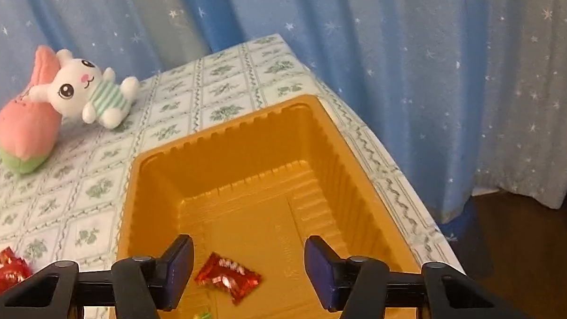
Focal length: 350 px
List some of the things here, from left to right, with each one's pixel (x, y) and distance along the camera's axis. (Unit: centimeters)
- white bunny plush toy: [80, 87], 56.0 cm
- red candy wrapper: [219, 272], 28.9 cm

